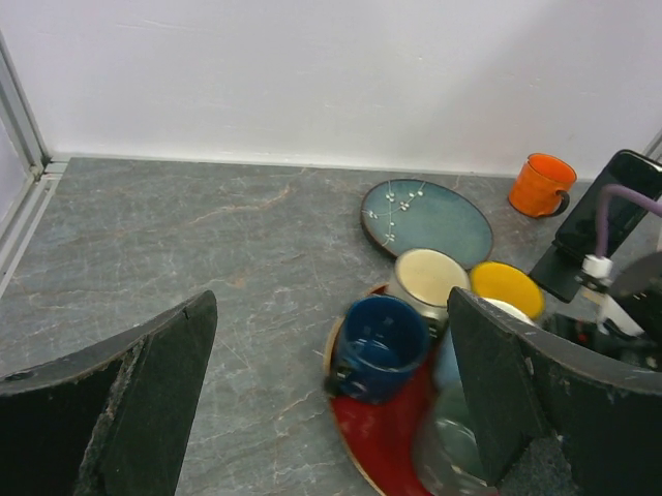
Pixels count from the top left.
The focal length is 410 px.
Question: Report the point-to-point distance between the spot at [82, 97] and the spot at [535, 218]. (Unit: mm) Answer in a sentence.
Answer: As the crow flies, the spot at [82, 97] to the spot at [535, 218] is 781 mm.

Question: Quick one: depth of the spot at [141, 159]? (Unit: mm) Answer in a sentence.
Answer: From the viewpoint of this photo, the spot at [141, 159] is 662 mm away.

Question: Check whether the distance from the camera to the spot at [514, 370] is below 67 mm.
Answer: no

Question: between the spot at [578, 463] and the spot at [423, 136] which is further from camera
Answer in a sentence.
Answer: Of the two, the spot at [578, 463] and the spot at [423, 136], the farther is the spot at [423, 136].

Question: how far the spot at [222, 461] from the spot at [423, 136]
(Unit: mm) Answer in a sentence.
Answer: Taking depth into account, the spot at [222, 461] and the spot at [423, 136] are 627 mm apart.

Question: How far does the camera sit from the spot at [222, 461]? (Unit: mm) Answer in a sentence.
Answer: The range from the camera to the spot at [222, 461] is 373 mm.

